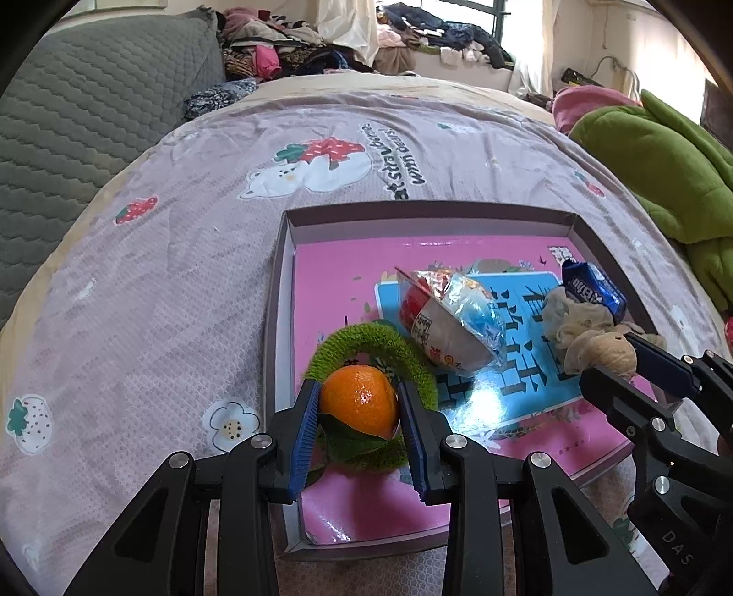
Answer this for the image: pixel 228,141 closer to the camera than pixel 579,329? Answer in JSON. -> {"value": false}
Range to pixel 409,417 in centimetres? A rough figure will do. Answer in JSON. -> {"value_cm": 9}
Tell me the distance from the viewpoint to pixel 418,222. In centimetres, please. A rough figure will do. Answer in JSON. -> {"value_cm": 23}
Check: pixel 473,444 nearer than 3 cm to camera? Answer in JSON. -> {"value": false}
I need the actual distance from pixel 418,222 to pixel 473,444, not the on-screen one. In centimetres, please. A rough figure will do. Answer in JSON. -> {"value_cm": 19}
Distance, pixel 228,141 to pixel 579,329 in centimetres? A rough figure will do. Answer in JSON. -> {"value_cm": 52}
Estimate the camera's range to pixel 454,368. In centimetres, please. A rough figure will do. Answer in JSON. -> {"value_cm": 13}
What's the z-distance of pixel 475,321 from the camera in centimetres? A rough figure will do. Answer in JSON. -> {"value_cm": 12}
